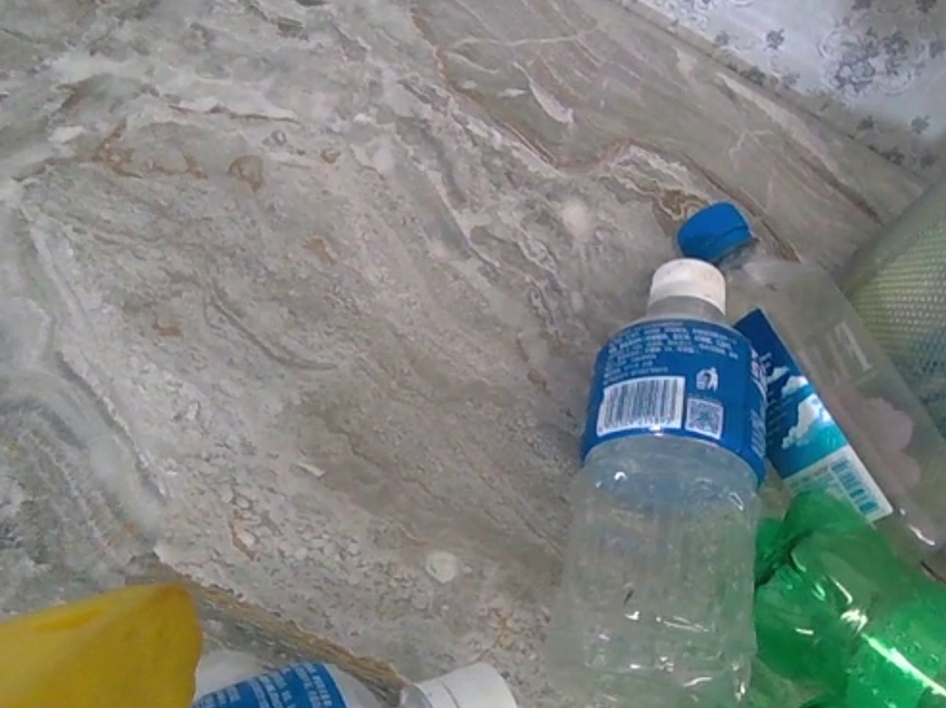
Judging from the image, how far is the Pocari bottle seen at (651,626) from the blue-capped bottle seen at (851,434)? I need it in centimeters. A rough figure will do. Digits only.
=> 12
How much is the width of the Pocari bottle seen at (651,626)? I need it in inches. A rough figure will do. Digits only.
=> 2
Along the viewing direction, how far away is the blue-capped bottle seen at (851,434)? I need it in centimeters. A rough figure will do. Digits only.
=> 28
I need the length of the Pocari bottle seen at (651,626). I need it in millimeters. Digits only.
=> 158
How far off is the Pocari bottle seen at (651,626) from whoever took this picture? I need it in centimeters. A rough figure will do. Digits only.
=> 20
